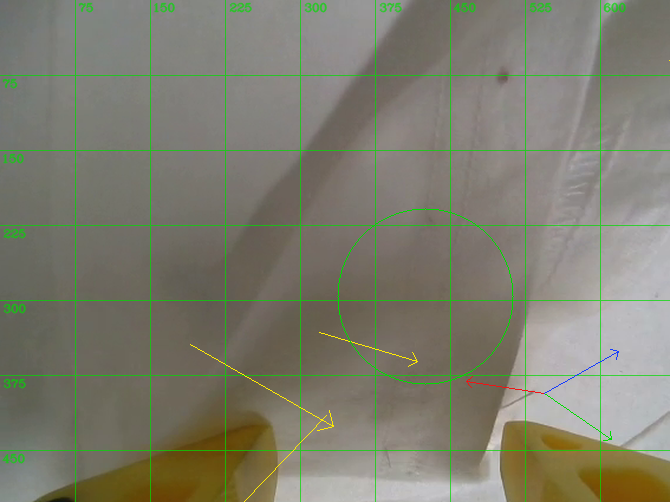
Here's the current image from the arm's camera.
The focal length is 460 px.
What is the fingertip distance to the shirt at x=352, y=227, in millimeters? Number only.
45
